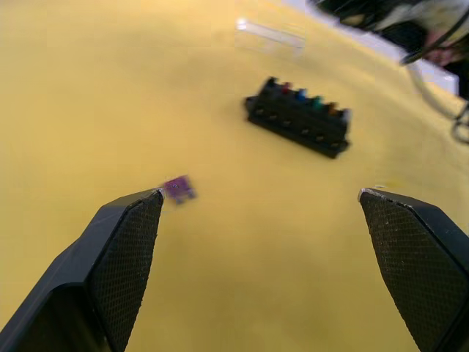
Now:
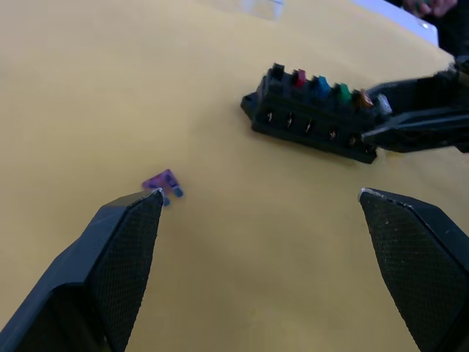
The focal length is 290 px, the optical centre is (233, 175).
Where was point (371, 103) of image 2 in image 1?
moved
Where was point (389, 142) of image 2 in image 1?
moved
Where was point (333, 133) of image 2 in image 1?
moved
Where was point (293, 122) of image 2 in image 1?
moved
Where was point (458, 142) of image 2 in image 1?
moved
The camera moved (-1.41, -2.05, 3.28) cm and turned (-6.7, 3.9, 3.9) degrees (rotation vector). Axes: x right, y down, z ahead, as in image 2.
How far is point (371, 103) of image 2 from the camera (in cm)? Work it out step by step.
Match in image 1: it moved, so can't triangulate
Depth by eye ≈ 21.8 cm
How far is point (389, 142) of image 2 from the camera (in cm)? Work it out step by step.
Match in image 1: it moved, so can't triangulate
Depth by eye ≈ 19.9 cm
